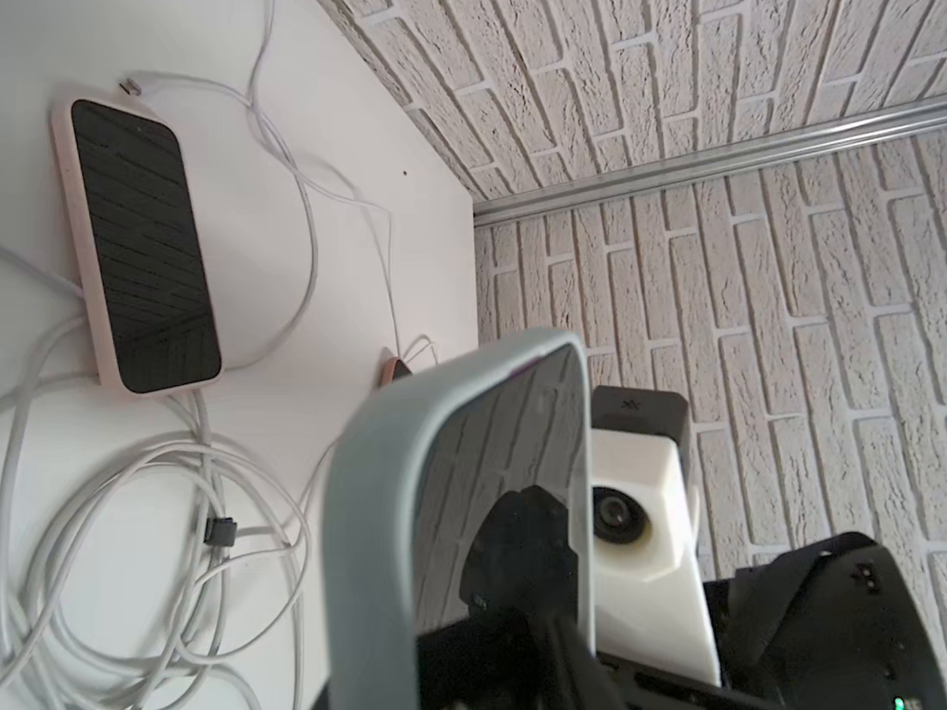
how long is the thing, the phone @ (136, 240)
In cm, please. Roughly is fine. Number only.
15
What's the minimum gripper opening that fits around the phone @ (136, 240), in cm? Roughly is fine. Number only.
7
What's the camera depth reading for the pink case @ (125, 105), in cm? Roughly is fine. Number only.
33
